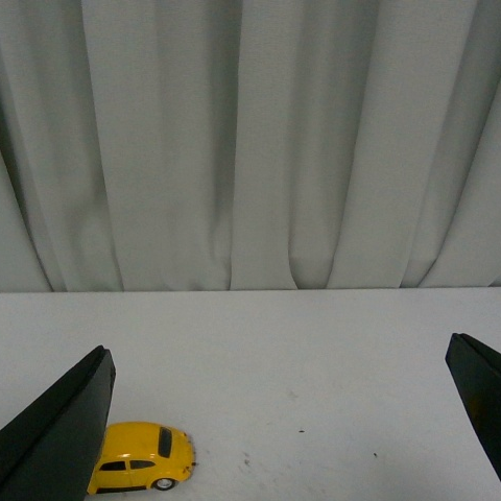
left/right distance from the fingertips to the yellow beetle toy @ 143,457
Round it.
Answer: Looks like 3 inches to the left.
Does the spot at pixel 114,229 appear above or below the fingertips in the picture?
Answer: In the picture, the spot at pixel 114,229 is above the fingertips.
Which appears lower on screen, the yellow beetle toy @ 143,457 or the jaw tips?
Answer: In the picture, the yellow beetle toy @ 143,457 appears lower than the jaw tips.
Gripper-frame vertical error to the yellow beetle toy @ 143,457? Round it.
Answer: About 8 inches down.
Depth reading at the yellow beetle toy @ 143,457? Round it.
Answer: Its depth is about 12 inches.
